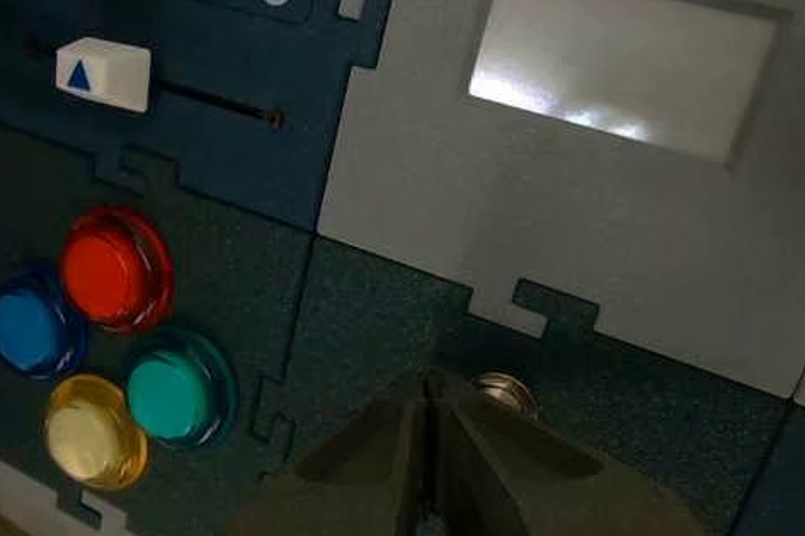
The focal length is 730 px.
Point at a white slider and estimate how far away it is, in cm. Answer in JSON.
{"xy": [102, 74], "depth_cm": 15.6}
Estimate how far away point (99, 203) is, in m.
0.181
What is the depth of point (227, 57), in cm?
16.0
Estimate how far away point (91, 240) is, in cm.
17.3
